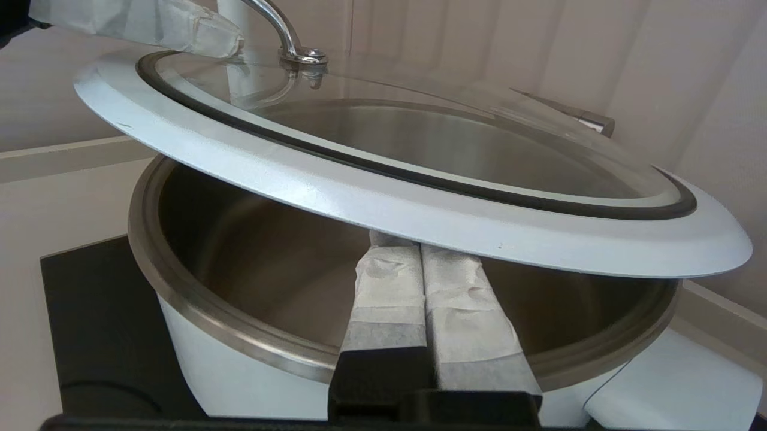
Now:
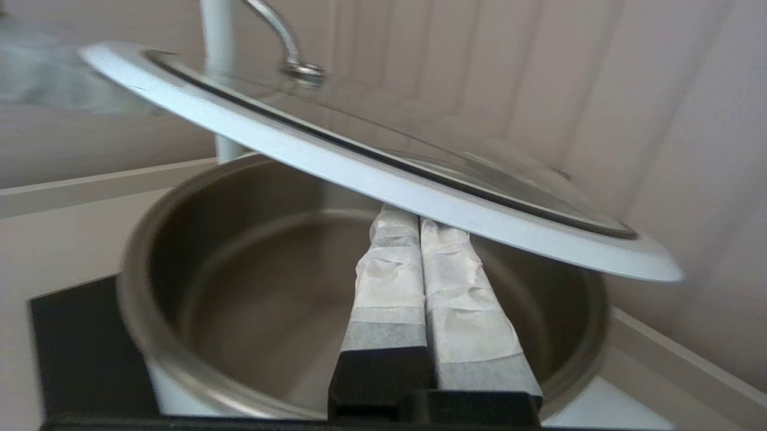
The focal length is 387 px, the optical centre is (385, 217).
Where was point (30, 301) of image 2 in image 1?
[42, 260]
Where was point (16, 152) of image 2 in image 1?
[20, 113]
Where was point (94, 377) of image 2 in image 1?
[108, 336]
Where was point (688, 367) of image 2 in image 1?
[748, 327]
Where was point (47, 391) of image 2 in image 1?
[59, 349]
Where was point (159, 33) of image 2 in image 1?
out of view
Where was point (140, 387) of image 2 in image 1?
[156, 346]
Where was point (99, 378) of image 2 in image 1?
[113, 336]
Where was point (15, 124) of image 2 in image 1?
[17, 84]
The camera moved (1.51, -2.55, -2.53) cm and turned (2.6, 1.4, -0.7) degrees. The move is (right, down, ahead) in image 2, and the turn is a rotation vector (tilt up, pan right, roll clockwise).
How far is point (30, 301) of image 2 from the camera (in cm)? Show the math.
Match in image 1: (42, 260)
Lens distortion: small
Corrected for the turn = (42, 260) rotated by (-2.6, -1.4, 0.7) degrees = (22, 275)
Shift in y = 275 − 301 = -26 px
Pixels from centre = 275 − 217 = 58 px
Depth = (focal length × move down − pixels from centre × move ahead) ÷ shift = (387 × (-2.55) − 58 × (-2.53)) ÷ (-26) = (-986.85 − (-146.74)) ÷ (-26) = -840.11 ÷ (-26) = 32.3 cm
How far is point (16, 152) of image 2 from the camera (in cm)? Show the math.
Match in image 1: (20, 113)
Lens distortion: small
Corrected for the turn = (20, 113) rotated by (-2.6, -1.4, 0.7) degrees = (7, 125)
Shift in y = 125 − 152 = -27 px
Pixels from centre = 125 − 217 = -92 px
Depth = (focal length × move down − pixels from centre × move ahead) ÷ shift = (387 × (-2.55) − (-92) × (-2.53)) ÷ (-27) = (-986.85 − 232.76) ÷ (-27) = -1219.61 ÷ (-27) = 45.2 cm
